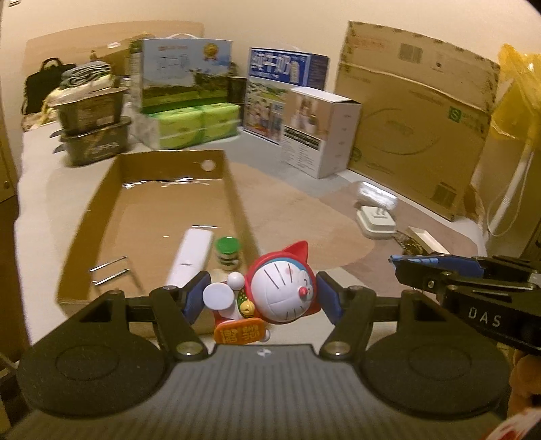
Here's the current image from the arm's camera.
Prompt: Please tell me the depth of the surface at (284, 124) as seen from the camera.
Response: The camera is 57.2 cm from the surface at (284, 124).

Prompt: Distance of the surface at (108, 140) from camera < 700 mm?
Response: Yes.

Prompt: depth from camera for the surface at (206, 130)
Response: 64.4 cm from the camera.

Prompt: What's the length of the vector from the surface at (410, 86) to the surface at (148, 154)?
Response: Close to 56.6 cm.

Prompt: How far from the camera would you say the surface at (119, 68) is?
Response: Depth: 102.1 cm.

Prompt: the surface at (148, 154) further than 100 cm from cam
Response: No.

